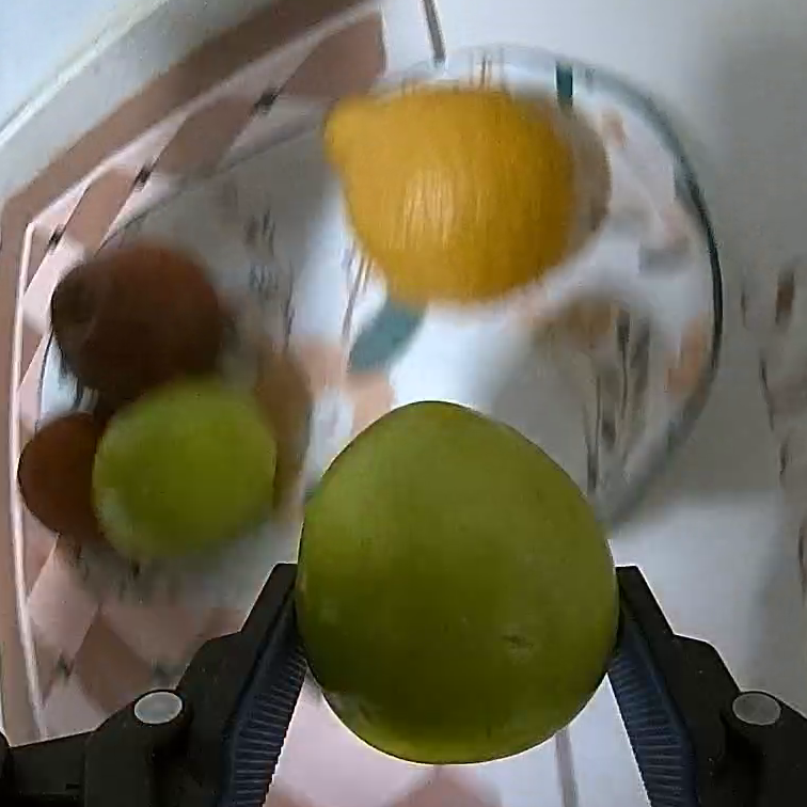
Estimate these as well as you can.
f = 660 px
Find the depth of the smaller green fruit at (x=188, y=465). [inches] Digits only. 7.0
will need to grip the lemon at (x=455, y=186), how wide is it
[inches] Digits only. 2.3
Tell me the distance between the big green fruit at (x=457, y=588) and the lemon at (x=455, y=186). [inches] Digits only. 3.7
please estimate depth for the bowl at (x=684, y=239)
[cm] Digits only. 15.5
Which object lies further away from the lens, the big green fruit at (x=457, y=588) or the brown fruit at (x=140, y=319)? brown fruit
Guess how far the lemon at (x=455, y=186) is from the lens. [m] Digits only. 0.144
